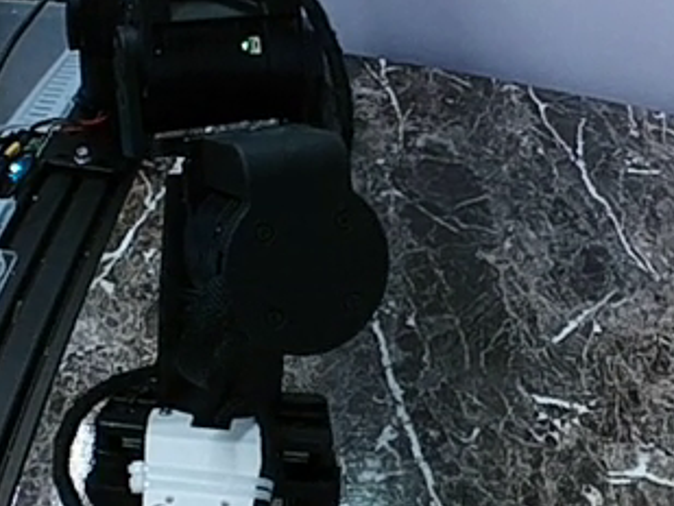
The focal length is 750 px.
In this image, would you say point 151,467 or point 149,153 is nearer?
point 151,467

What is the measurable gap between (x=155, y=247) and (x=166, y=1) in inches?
10.88

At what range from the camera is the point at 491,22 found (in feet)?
2.569

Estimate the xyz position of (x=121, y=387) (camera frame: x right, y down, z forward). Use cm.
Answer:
(-10.2, 6.3, 33.8)

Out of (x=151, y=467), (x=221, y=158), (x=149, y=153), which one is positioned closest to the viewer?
(x=221, y=158)

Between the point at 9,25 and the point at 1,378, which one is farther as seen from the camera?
the point at 9,25

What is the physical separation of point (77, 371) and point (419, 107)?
418mm

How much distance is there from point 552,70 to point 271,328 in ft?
2.259

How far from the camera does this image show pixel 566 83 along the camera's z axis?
2.720 feet

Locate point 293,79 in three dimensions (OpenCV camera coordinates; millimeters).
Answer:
(-18, -68, 291)

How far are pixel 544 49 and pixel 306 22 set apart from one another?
58.1 centimetres

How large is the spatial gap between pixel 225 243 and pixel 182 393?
0.342 feet

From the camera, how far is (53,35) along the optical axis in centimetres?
71.4

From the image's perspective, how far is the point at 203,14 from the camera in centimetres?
27.4

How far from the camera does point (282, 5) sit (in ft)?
0.934

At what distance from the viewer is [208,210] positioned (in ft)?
0.816

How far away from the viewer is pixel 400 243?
55.9 centimetres

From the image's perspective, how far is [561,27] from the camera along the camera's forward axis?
0.781 metres

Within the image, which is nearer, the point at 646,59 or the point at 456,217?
the point at 456,217

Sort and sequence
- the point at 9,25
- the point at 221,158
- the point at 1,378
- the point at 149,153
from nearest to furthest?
1. the point at 221,158
2. the point at 149,153
3. the point at 1,378
4. the point at 9,25

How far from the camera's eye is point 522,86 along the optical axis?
797 millimetres

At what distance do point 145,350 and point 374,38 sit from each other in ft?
1.603

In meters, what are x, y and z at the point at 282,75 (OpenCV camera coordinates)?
(-0.022, -0.070, 0.288)
